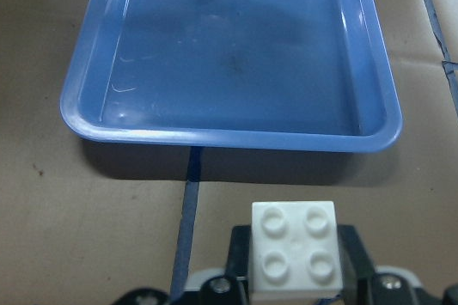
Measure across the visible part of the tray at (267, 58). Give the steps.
True size ≈ 26.0 cm
Edges: (85, 18), (379, 30)
Size in pixels = √((379 − 85)² + (30 − 18)²) = 294 px
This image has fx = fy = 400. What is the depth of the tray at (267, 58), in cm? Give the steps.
Depth = focal length × true size / size in pixels = 400 × 26.0 / 294 = 35.4 cm
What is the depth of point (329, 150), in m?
0.294
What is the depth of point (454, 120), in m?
0.366
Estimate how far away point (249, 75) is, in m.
0.363
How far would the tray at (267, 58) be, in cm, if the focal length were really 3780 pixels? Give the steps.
Depth = focal length × true size / size in pixels = 3780 × 26.0 / 294 = 334.3 cm
